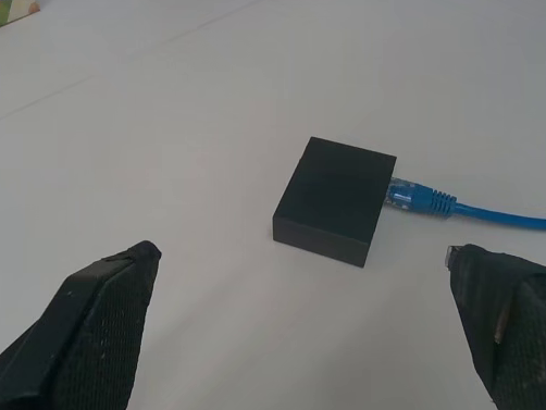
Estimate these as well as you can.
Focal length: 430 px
Say whether point [454, 228] is located less than 10cm from the camera that shot this. Reply YES or NO.
=> NO
I want to know how far point [312, 143] is from point [520, 260]. (Unit: centimetres) Leave out the unit.
=> 13.9
Which is nearest the camera out of point [248, 319] and point [312, 143]?
=> point [248, 319]
Along the viewing direction, how far away is point [520, 260] (centimetres)? Leave out the unit.
=> 8.3
I'd like the distance from the camera to point [312, 320]. (Unit: centimetres) Leave out the unit.
=> 17.4
